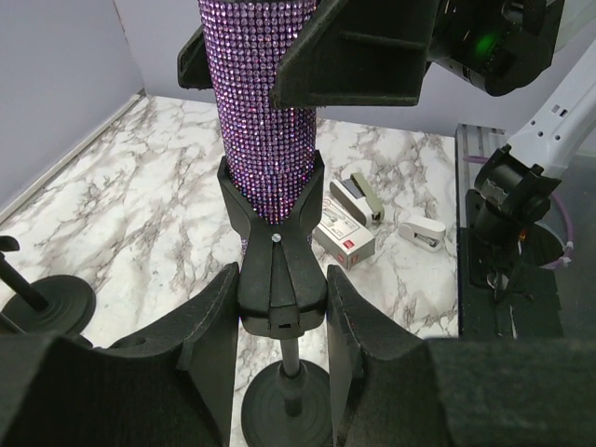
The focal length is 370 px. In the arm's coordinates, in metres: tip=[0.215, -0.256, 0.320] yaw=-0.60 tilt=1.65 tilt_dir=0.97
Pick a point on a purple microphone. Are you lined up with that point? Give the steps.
Purple microphone: pixel (267, 142)
Where the gripper would land if lowered vertically: (284, 274)
Gap right in the image: about -0.005 m
Gap up in the image: about 0.030 m
Image right, in the arm's axes = (cos(yaw), sin(yaw)) = (cos(-0.60), sin(-0.60)) = (0.825, -0.565)
Image up, in the arm's axes = (-sin(yaw), cos(yaw)) = (0.565, 0.825)
Move = gap right * image right + gap up * image up = -0.005 * (0.825, -0.565) + 0.030 * (0.565, 0.825) = (0.013, 0.028) m
Target = tip + move = (0.215, -0.256) + (0.013, 0.028) = (0.228, -0.228) m
Distance to move = sqrt(0.013^2 + 0.028^2) = 0.031 m
Lined up (within 0.02 m)? 0.031 >= 0.02, so no
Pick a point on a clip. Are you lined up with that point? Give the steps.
Clip: pixel (423, 232)
Where the gripper would land if lowered vertically: (284, 274)
Gap right in the image: about 0.176 m
Gap up in the image: about 0.277 m
Image right, in the arm's axes = (cos(yaw), sin(yaw)) = (cos(-0.60), sin(-0.60)) = (0.825, -0.565)
Image up, in the arm's axes = (-sin(yaw), cos(yaw)) = (0.565, 0.825)
Move = gap right * image right + gap up * image up = 0.176 * (0.825, -0.565) + 0.277 * (0.565, 0.825) = (0.302, 0.129) m
Target = tip + move = (0.215, -0.256) + (0.302, 0.129) = (0.517, -0.127) m
Distance to move = sqrt(0.302^2 + 0.129^2) = 0.328 m
Lined up (within 0.02 m)? 0.328 >= 0.02, so no
